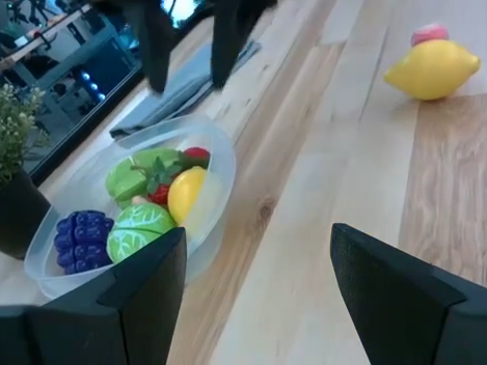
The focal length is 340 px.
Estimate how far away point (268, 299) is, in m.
0.211
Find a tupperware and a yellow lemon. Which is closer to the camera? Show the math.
Tupperware: at (186, 132), depth ≈ 31.8 cm
Yellow lemon: at (437, 65), depth ≈ 24.7 cm
Depths: 24.7 < 31.8
Answer: yellow lemon
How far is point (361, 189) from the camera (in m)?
0.239
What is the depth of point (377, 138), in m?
0.267
